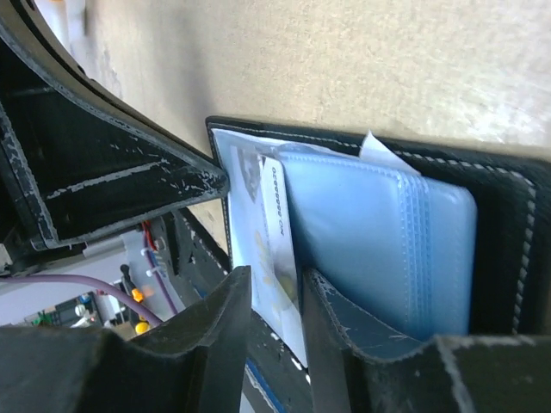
**Figure out the distance from the fingertips to the card holder at pixel (x=515, y=185). In mm, please. Don't use digits.**
Ninety-six millimetres

